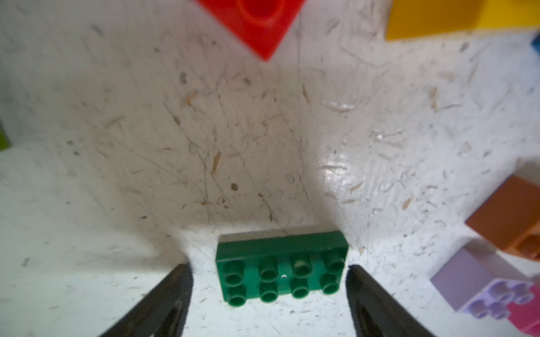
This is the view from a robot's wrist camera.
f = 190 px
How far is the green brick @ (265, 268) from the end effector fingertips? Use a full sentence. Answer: Measured from the fingertips, the green brick @ (265, 268) is 13 mm away.
